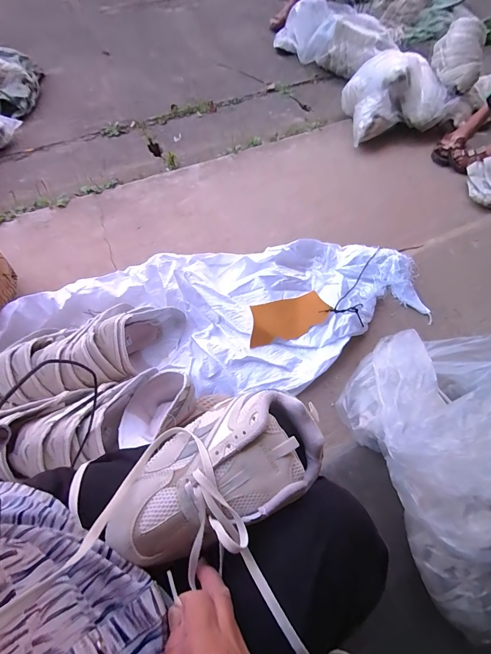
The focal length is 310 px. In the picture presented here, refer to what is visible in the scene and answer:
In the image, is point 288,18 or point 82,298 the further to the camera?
point 288,18

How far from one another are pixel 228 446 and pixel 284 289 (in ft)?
2.17

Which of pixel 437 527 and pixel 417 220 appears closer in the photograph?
pixel 437 527

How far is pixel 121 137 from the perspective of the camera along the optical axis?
1.47m

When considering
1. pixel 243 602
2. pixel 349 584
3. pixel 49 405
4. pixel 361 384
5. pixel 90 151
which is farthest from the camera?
pixel 90 151

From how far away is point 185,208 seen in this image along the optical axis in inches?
45.53

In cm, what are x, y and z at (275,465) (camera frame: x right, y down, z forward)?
(3.0, 13.6, 30.4)

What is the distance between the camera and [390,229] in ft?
3.81

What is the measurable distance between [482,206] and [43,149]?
1.89m

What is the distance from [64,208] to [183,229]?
1.478 ft

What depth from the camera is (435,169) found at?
1.31m

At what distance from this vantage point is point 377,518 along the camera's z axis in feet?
2.24

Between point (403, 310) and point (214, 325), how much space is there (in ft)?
1.84

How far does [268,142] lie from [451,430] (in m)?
1.36

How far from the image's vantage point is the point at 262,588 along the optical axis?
27.6 centimetres

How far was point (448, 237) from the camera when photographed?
1.07 meters

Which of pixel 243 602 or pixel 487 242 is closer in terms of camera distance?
pixel 243 602

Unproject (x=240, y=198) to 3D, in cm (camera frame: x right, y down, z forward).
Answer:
(-1.8, -49.2, 117.8)

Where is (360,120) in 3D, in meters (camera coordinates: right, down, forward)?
(0.475, -0.858, 1.277)

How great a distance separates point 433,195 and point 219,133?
1.00 meters

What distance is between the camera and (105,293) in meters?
0.85

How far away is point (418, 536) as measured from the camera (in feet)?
1.88

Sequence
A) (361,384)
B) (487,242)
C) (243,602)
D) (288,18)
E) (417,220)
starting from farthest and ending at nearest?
(288,18)
(417,220)
(487,242)
(361,384)
(243,602)
